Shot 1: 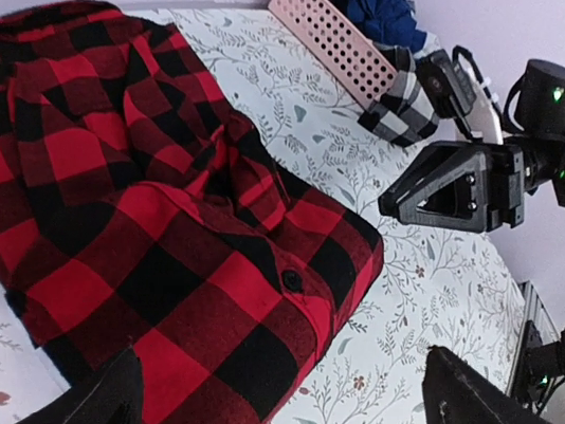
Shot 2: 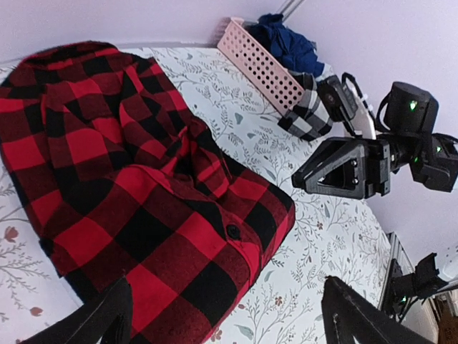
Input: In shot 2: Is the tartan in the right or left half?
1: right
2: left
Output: 2: left
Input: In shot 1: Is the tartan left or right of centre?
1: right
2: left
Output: 2: left
